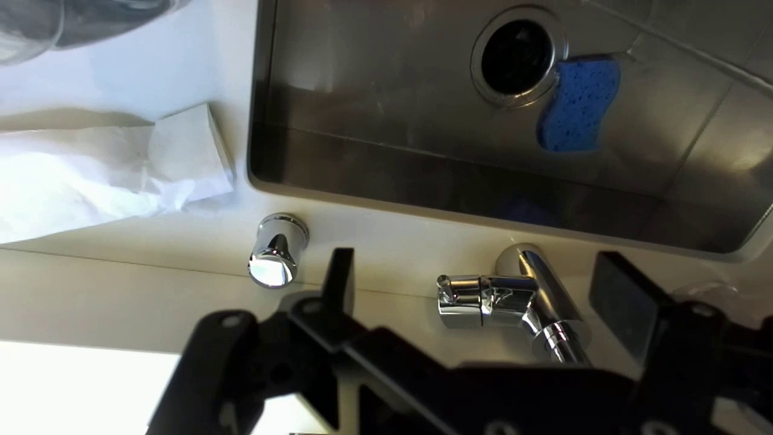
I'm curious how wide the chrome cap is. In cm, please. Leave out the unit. 4.1
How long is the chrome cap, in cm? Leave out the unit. 7.0
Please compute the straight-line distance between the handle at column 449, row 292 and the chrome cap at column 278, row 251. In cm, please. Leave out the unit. 15.1
